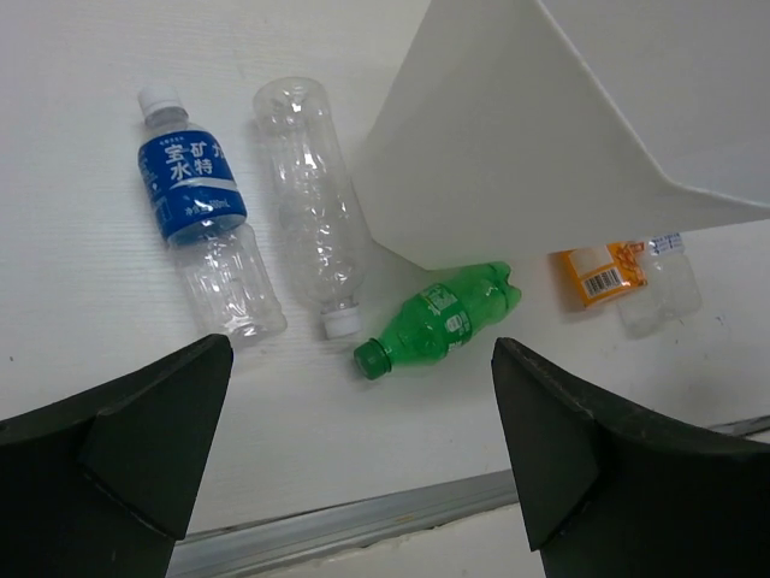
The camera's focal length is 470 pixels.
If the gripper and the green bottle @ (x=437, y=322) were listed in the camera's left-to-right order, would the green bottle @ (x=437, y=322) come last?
yes
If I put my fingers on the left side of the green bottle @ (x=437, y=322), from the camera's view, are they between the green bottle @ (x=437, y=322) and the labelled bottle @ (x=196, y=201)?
yes
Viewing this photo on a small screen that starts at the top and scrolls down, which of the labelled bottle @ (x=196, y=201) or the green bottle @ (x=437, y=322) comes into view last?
the green bottle
